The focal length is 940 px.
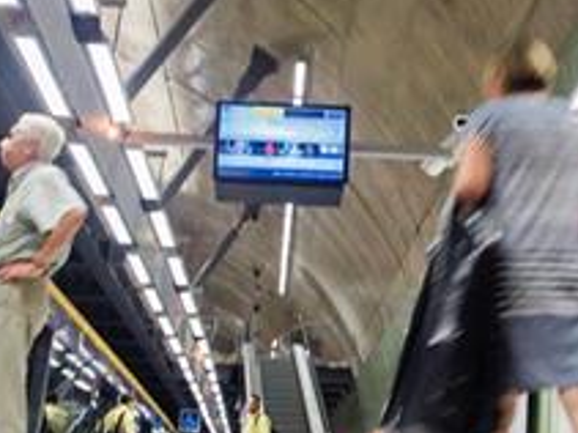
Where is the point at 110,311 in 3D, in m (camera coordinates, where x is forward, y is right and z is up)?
(16.40, -2.98, -1.63)

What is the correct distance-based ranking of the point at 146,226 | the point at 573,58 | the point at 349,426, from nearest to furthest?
the point at 573,58, the point at 146,226, the point at 349,426

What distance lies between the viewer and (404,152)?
781 centimetres

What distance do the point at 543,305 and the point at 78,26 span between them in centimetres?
491

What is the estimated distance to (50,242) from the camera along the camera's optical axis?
3043mm

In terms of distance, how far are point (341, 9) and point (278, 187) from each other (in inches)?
99.7

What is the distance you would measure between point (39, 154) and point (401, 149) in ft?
15.7

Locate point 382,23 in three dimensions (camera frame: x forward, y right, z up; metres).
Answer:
(8.87, 0.90, 1.82)

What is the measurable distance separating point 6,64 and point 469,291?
6.62 m

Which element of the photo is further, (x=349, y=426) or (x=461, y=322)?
(x=349, y=426)

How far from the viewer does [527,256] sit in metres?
2.21

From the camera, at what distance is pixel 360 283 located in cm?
1665

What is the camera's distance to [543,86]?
8.23 feet

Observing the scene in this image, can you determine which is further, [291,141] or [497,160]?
[291,141]

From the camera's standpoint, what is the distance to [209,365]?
21.6m

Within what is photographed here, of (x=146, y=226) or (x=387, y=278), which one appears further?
(x=387, y=278)

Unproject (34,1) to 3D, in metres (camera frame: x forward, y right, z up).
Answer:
(6.18, -1.58, 1.35)

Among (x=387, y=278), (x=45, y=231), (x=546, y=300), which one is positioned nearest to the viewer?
(x=546, y=300)

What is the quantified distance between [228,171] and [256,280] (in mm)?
15603

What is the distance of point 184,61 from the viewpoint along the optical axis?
38.9 feet

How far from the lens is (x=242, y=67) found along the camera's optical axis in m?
11.3

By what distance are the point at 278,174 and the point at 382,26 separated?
221cm

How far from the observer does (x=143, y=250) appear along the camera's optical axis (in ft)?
40.0
